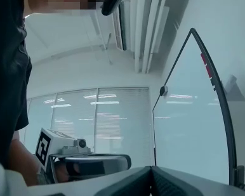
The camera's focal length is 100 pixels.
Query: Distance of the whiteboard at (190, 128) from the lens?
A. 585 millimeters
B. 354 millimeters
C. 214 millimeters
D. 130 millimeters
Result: B
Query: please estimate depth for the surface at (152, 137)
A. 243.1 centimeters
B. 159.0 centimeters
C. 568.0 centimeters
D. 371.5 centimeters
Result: B
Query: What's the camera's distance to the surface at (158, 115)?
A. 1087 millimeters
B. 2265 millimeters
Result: A
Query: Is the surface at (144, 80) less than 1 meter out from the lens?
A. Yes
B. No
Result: B
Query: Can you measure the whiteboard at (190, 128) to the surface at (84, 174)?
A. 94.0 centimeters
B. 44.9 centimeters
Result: B
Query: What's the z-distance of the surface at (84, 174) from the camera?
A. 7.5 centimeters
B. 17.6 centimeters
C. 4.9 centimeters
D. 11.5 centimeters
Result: D
